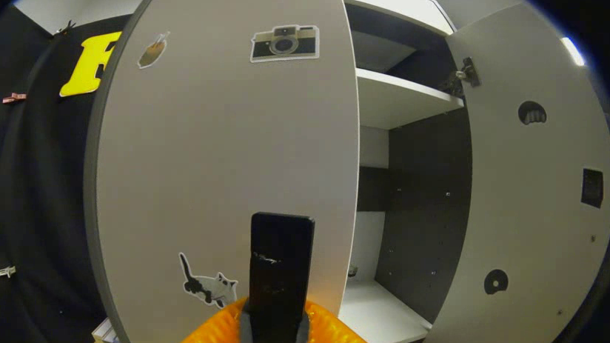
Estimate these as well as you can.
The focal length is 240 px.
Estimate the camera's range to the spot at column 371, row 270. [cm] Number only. 57.1
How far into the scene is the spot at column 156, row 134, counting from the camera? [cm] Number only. 17.3
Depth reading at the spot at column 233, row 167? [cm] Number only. 16.5
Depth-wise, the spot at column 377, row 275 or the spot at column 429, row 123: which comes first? spot at column 429, row 123
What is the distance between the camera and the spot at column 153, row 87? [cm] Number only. 17.8
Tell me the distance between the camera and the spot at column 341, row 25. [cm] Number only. 16.8
